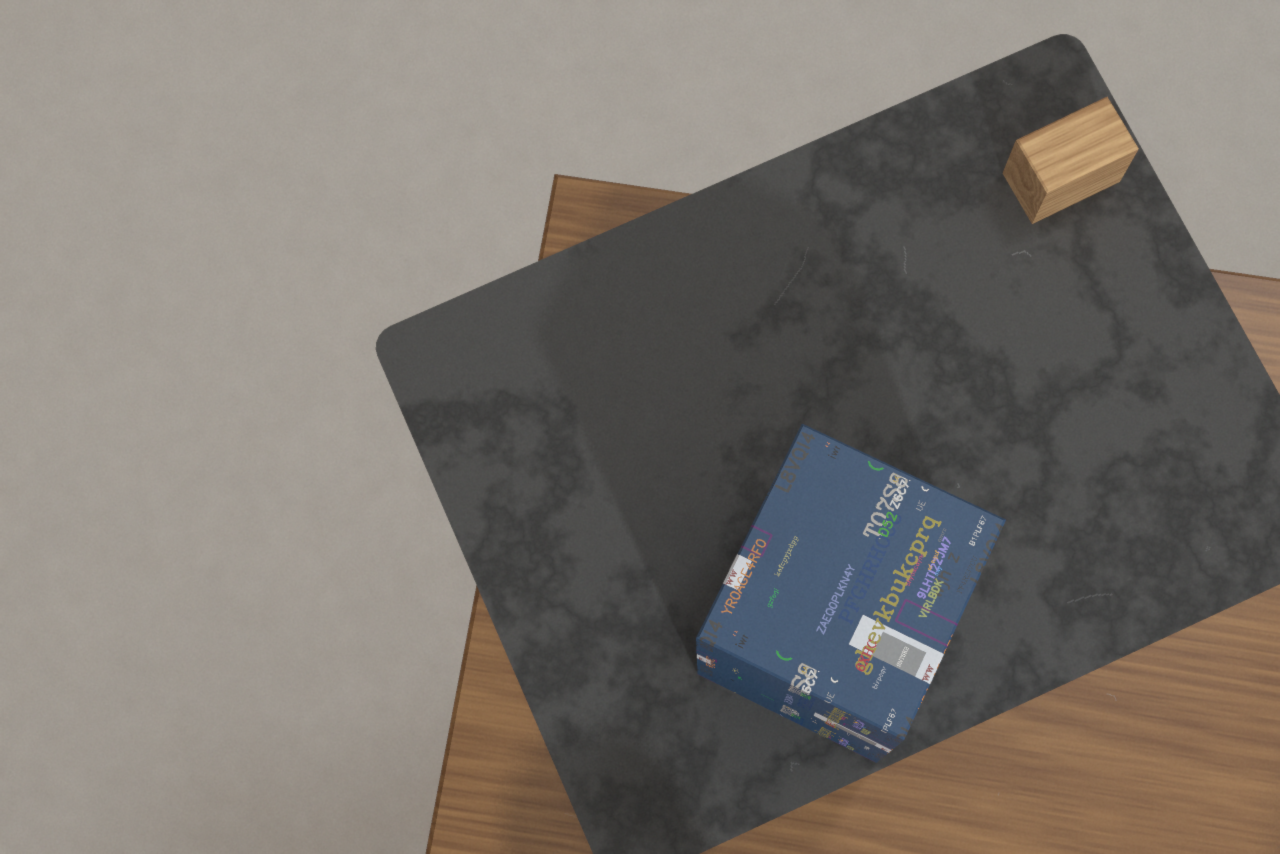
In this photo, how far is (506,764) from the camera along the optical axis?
2.242ft

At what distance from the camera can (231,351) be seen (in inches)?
59.06

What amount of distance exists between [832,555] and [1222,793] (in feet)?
0.615

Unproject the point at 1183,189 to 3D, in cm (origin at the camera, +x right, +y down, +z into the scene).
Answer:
(43.3, -18.9, 150.6)

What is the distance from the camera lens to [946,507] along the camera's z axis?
0.599m

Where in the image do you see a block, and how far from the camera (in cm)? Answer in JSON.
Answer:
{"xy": [1069, 160], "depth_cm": 69.5}

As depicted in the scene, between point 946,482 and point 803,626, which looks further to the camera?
point 946,482

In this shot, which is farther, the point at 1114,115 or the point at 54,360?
the point at 54,360

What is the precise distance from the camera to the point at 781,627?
59.2cm

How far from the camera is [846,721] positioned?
608 mm

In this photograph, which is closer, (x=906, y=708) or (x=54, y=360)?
(x=906, y=708)

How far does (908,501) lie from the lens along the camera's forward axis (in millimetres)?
600

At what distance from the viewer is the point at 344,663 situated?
143.6 cm

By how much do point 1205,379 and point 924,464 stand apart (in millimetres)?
111

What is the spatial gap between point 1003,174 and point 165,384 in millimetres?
925

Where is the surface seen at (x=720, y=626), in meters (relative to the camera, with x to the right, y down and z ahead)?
(0.025, 0.063, 0.593)

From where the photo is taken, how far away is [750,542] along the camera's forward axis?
0.599 meters
